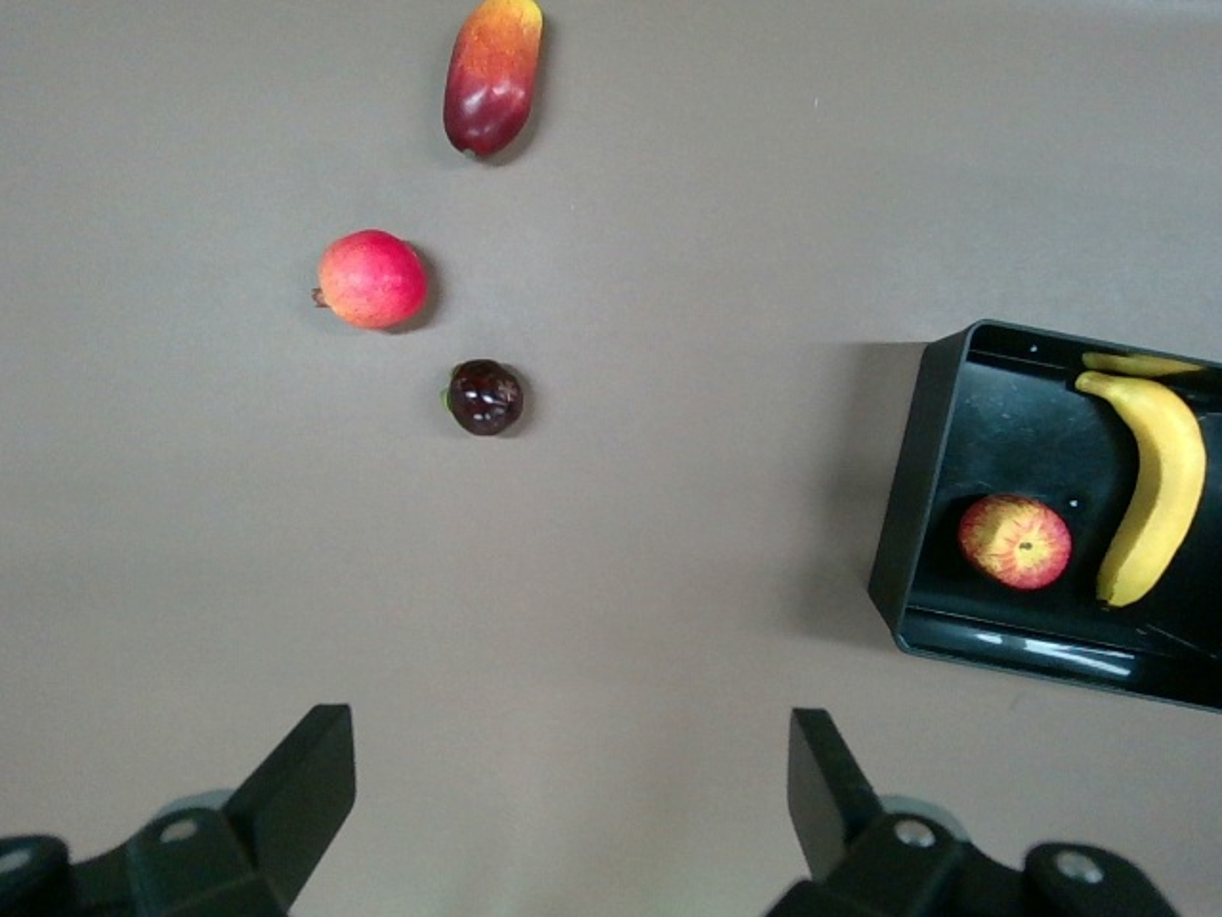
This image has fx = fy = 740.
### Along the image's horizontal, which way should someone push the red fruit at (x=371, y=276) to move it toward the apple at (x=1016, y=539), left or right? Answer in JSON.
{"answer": "right"}

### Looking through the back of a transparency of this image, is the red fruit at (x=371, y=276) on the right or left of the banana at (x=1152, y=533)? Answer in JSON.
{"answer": "right"}

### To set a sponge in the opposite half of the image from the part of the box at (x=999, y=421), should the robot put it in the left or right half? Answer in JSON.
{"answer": "left"}

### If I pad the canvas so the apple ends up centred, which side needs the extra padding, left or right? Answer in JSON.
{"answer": "right"}

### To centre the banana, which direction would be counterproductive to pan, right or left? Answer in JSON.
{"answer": "left"}

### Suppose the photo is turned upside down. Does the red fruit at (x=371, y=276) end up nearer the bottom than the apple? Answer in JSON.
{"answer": "yes"}

